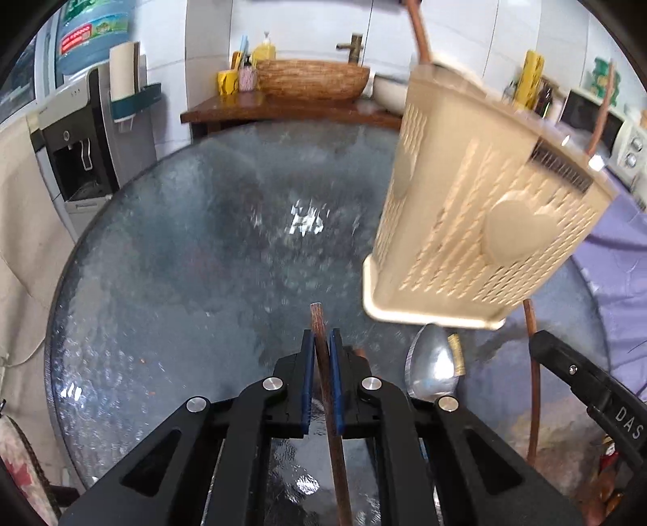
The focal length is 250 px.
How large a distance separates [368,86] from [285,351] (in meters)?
1.040

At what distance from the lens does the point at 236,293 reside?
0.179 metres

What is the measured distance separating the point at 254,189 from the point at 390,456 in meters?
0.285

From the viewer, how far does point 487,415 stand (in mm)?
129

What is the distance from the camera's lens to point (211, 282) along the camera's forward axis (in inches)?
7.18

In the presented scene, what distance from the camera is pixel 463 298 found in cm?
15.1

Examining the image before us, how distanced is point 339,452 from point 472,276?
0.404 ft

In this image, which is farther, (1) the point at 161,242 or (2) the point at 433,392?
(1) the point at 161,242

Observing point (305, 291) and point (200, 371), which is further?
point (305, 291)

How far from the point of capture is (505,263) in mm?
119

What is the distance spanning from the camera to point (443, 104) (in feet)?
0.221

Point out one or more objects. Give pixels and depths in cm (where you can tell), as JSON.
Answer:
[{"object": "water dispenser", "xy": [81, 132]}, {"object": "beige perforated utensil holder", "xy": [481, 226], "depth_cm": 10.3}, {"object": "woven basin", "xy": [311, 79], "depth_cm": 54.0}, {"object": "metal spoon", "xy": [431, 365], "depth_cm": 13.4}, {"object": "dark wooden chopstick", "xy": [318, 323], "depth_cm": 13.4}, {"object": "round glass table", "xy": [182, 263]}]

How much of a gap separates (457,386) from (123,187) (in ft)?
1.515

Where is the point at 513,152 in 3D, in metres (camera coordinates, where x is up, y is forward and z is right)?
(0.049, 0.070, 0.078)

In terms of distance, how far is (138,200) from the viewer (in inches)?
9.75

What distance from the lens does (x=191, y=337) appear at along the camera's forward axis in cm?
15.1

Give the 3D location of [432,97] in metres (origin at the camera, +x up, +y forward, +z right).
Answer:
(0.069, 0.073, 0.043)

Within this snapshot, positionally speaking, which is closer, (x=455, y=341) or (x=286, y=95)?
(x=455, y=341)
